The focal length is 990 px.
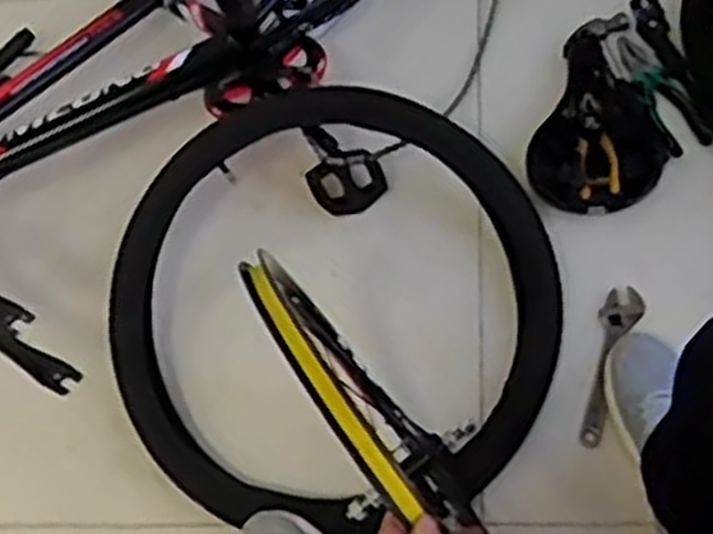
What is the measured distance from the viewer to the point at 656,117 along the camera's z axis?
1.247 metres

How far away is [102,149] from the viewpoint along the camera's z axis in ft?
4.339

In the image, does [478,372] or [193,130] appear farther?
[193,130]

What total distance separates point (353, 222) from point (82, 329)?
0.368 m

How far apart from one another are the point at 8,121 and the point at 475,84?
596 mm

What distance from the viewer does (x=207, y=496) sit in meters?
1.151

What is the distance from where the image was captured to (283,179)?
4.101 ft

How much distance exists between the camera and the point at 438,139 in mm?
1193

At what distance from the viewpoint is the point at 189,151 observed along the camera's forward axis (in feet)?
3.940

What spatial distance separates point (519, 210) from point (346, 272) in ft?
0.823

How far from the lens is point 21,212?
1.324 m

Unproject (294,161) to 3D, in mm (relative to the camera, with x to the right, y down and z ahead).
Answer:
(-77, -132, 1241)

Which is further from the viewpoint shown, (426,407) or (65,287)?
(65,287)

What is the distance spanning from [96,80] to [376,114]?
365 millimetres

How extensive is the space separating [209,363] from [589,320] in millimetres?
466

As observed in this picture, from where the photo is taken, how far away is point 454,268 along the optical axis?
1.201 metres

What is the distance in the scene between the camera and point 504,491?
1.152 meters

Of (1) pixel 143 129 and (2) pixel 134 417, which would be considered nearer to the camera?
(2) pixel 134 417

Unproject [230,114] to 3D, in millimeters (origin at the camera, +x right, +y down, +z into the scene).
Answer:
(-155, -188, 1231)

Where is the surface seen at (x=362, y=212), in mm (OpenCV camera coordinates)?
(8, -71, 1283)

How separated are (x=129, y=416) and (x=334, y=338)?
0.301m
